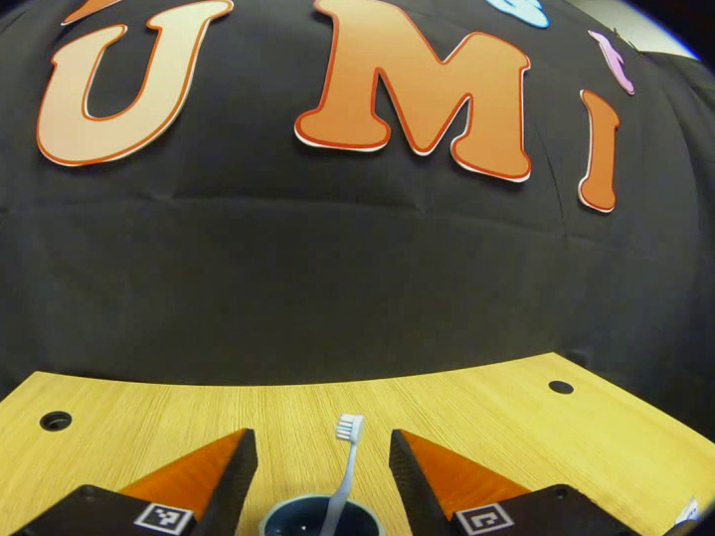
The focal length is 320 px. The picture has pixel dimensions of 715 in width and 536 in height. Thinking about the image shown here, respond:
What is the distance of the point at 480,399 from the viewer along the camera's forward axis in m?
0.424

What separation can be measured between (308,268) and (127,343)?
0.298m

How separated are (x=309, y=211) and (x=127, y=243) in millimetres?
247

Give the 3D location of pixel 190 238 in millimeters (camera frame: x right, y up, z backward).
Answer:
(-208, 47, -360)

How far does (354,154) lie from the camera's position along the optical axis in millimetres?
388

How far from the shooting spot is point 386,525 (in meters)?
0.190

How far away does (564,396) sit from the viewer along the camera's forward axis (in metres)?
0.413

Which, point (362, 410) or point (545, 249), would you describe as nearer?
point (362, 410)

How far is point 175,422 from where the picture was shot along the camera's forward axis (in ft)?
0.997

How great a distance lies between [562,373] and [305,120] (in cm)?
64.8

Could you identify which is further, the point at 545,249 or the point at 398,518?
the point at 545,249

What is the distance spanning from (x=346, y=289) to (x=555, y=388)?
41.6 centimetres

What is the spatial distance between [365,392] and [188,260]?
328 millimetres

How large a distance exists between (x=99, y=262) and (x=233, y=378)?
0.275 m

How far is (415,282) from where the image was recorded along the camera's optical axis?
1.487 ft

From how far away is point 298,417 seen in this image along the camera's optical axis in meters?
0.362

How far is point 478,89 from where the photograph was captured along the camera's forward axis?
39.7 cm

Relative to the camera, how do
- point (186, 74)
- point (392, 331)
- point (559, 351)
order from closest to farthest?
point (186, 74) → point (392, 331) → point (559, 351)

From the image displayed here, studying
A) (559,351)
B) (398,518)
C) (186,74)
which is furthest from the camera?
(559,351)

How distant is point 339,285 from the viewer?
0.426 meters

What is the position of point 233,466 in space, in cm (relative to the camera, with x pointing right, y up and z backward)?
(-4.9, -9.1, -9.8)

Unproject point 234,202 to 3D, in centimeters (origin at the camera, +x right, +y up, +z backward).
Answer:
(-15.0, 9.5, -36.5)

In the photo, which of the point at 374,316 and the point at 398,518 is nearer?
the point at 398,518
